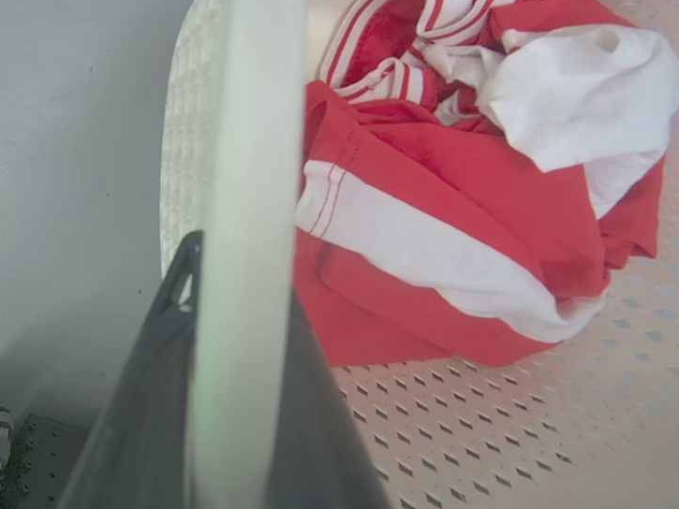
**Estimate depth: the crumpled red-and-white garment located at 437,200.**
22cm

**how far the crumpled red-and-white garment located at 437,200 from the spot at pixel 100,49**
29cm

**the camera and the spot at pixel 16,193 less than 60cm apart? Write 1 for yes and 0 for no.**
1

**Can you tell how far the spot at pixel 401,228 is from the camera?**
21cm

